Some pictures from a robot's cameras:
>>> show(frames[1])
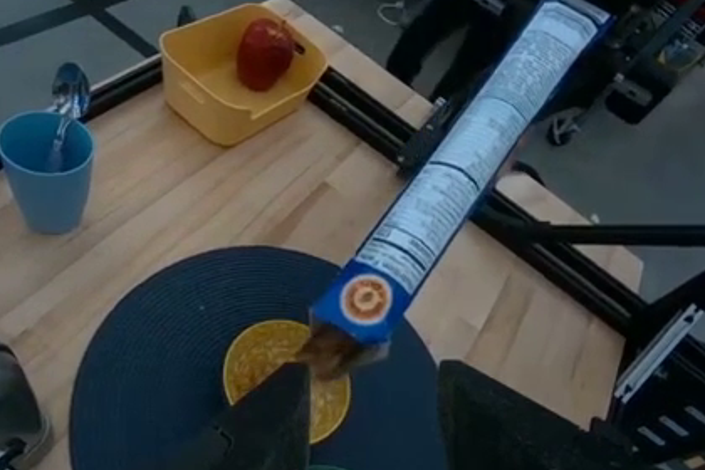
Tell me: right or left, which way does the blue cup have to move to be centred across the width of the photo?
Right
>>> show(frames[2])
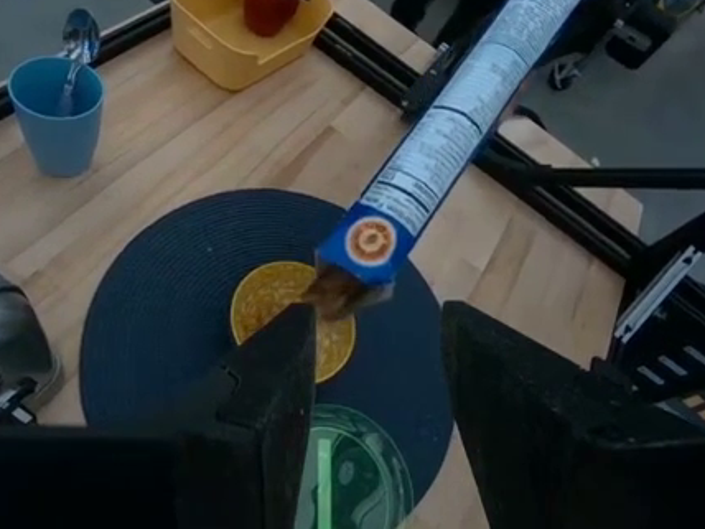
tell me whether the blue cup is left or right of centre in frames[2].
Left
